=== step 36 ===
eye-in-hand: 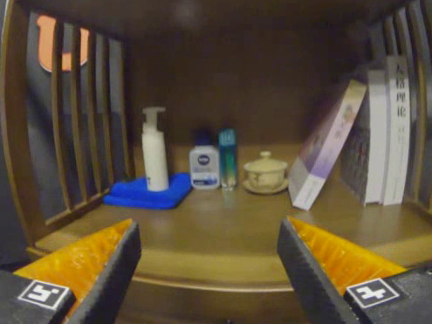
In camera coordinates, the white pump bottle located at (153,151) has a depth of 53.7 centimeters.
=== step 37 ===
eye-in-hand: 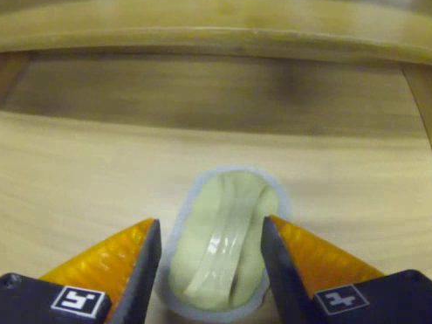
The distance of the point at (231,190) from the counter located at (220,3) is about 13.6 centimeters.
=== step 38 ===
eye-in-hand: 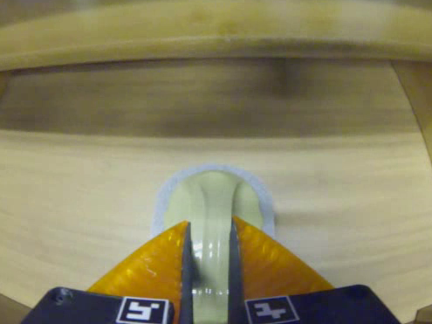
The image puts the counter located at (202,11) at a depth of 14.0 centimeters.
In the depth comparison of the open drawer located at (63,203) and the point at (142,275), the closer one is the point at (142,275).
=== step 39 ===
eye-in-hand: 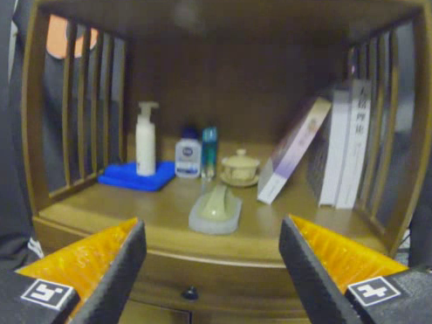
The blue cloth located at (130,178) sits 57.6 centimeters from the camera.
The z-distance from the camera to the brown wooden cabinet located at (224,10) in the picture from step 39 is 35.8 centimeters.
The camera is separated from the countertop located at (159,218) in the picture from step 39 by 45.9 centimeters.
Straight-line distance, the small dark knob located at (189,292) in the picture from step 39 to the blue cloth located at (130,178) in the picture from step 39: 30.9 centimeters.
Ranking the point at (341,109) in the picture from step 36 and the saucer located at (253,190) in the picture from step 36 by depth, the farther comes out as the saucer located at (253,190) in the picture from step 36.
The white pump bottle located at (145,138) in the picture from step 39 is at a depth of 61.1 centimeters.
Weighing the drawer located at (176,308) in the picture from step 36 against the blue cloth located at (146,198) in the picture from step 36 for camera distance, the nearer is the drawer.
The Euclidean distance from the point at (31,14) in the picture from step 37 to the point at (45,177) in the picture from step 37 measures 16.6 centimeters.
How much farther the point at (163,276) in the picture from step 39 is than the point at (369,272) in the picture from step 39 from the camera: 27.5 centimeters.
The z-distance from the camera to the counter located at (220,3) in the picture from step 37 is 14.5 centimeters.
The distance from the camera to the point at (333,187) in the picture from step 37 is 21.6 centimeters.
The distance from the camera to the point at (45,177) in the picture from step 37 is 22.2 centimeters.
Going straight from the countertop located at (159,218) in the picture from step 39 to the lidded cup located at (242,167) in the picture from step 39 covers 22.5 centimeters.
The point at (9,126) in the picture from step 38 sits 25.8 centimeters from the camera.
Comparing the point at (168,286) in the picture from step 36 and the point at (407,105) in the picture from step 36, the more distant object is the point at (407,105) in the picture from step 36.
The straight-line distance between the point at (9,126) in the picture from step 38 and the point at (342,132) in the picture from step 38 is 35.5 centimeters.
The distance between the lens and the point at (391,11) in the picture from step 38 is 13.5 centimeters.
